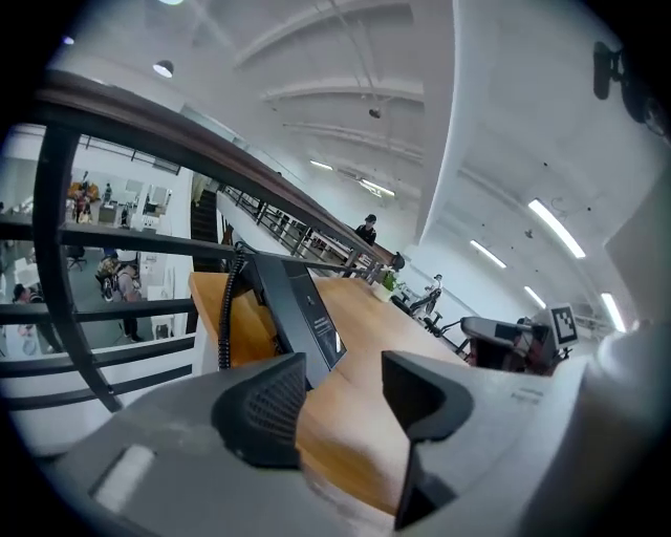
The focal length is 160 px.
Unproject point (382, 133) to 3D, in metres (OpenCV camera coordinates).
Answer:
(0.954, -3.246, 2.925)

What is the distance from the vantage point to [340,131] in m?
3.588

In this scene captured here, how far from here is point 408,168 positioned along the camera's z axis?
349.5cm

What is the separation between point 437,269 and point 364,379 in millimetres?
5610

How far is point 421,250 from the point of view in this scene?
5135 mm

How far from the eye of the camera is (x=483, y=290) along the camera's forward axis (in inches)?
164.81

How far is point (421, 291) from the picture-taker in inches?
199.92

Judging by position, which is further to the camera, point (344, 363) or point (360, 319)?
point (360, 319)

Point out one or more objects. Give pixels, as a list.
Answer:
- telephone [299, 316]

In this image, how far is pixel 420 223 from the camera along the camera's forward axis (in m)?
3.268

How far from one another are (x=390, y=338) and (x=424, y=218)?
122.15 inches

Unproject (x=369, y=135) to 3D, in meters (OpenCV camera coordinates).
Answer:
(0.708, -3.423, 3.190)

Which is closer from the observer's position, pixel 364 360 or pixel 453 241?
pixel 364 360

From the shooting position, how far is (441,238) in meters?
4.818

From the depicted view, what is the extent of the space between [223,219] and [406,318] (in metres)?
5.271

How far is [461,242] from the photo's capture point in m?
4.532

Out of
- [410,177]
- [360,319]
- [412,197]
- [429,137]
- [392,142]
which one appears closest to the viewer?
[360,319]

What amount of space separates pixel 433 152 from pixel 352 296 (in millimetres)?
1609
